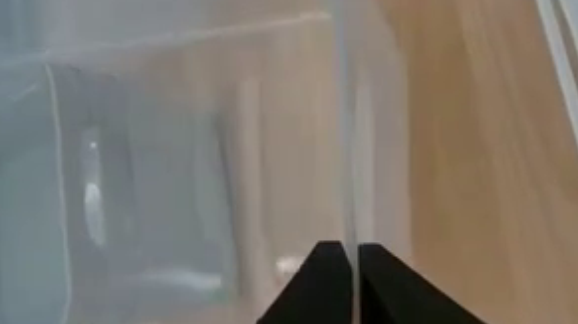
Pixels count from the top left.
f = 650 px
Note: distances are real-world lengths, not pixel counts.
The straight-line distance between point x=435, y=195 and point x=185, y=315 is 6.3 in.
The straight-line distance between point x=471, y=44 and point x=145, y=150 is 7.4 in.
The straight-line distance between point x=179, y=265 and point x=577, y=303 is 8.3 in.
